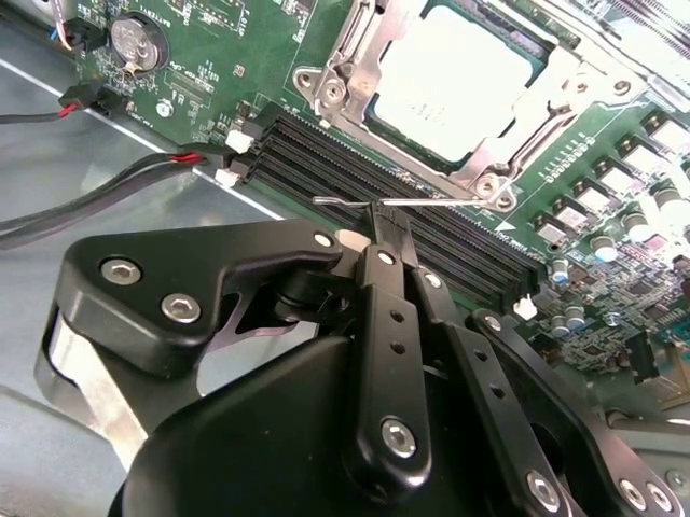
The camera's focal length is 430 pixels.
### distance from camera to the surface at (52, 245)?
About 15.1 cm.

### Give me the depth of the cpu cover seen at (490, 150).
About 15.5 cm.

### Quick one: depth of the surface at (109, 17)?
About 16.9 cm.

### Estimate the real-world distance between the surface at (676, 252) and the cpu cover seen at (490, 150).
About 9.0 cm.

